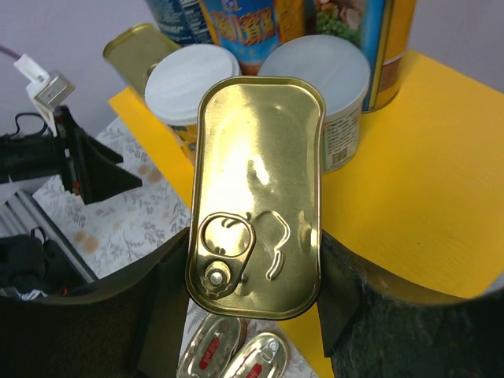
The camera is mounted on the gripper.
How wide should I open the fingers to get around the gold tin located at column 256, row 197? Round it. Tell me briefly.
Something like 5 cm.
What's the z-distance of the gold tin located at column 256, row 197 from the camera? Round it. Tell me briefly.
13 cm or so.
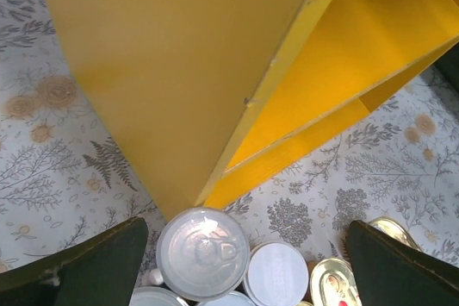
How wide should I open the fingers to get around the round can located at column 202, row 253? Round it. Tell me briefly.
Something like 6 cm.
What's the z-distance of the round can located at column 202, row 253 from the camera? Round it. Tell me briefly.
24 cm or so.
